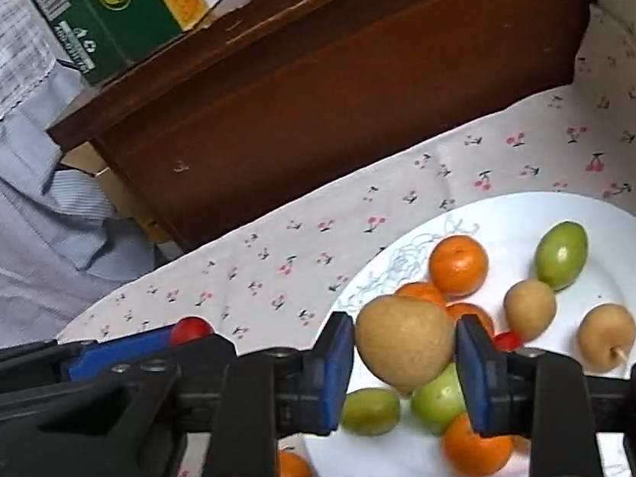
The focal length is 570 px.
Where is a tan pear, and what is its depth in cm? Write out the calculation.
Location: (404, 342)
Edge pixels: (369, 302), (440, 373)
Span in the image = √((440 - 369)² + (373 - 302)²) = 100 px
Physical span ≈ 2.6 cm
Distance from the camera = focal length · physical span / span in the image = 570 · 2.6 / 100 = 14.8 cm
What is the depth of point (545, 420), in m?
0.075
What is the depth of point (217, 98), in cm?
42.9
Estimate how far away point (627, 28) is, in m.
0.329
